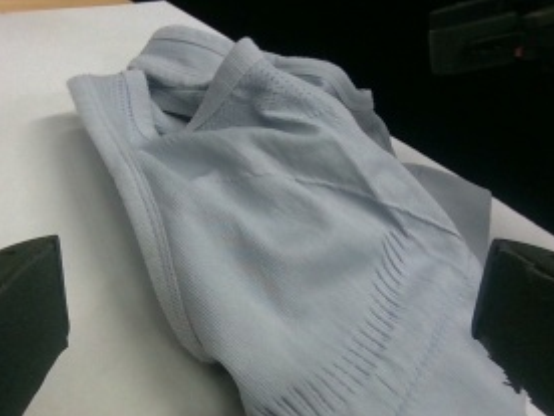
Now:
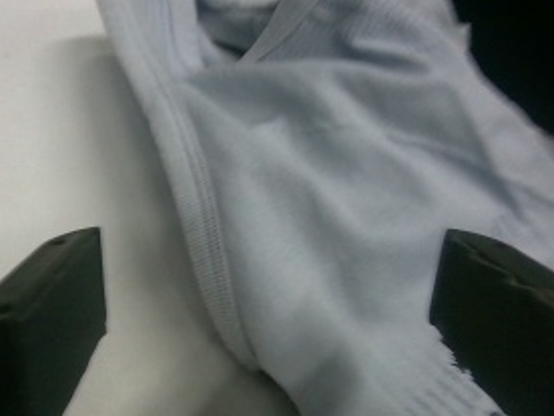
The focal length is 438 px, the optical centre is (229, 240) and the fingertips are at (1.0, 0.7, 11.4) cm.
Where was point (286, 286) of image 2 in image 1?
[223, 294]
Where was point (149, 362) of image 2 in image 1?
[124, 366]
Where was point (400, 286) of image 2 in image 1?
[311, 289]
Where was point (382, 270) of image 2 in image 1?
[295, 278]
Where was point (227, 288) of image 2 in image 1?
[178, 296]
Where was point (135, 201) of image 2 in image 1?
[106, 244]
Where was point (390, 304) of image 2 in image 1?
[304, 303]
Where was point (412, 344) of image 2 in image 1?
[323, 332]
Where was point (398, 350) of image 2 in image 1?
[312, 336]
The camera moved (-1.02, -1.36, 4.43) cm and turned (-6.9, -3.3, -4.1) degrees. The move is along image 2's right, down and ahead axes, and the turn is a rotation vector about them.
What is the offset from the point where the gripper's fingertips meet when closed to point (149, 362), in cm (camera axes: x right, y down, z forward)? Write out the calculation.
Same point in image 1: (124, 366)
Lens distortion: small
With the camera's turn undone = (124, 366) rotated by (6.9, 3.3, 4.1) degrees = (146, 303)
Parallax in y = 303 − 362 = -59 px
Pixels from centre = 303 − 240 = 63 px
Depth = (focal length × move down − pixels from centre × move ahead) ÷ parallax = (438 × (-1.36) − 63 × 4.43) ÷ (-59) = (-595.68 − 279.09) ÷ (-59) = -874.77 ÷ (-59) = 14.8 cm
Right of the camera = (x − centre x) × depth ÷ focal length = (149 − 229) × 14.8 ÷ 438 = -2.7 cm
Down from the camera = (y − centre y) × depth ÷ focal length = (362 − 240) × 14.8 ÷ 438 = 4.1 cm
Offset = (right, down, depth) − fingertips = (-2.7, 4.1, 14.8) − (1.0, 0.7, 11.4) = (-3.7, 3.4, 3.4) cm
Between the fingers? no
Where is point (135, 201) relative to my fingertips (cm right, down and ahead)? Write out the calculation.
Same point in image 1: (106, 244)
Lens distortion: small, but the point shifts too little to triangulate reliably
Estimated depth ≈ 17.7 cm
Right of the camera = (x − centre x) × depth ÷ focal length = (135 − 229) × 17.7 ÷ 438 = -3.8 cm
Down from the camera = (y − centre y) × depth ÷ focal length = (201 − 240) × 17.7 ÷ 438 = -1.6 cm
Offset = (right, down, depth) − fingertips = (-3.8, -1.6, 17.7) − (1.0, 0.7, 11.4) = (-4.8, -2.3, 6.3) cm
Between the fingers? no
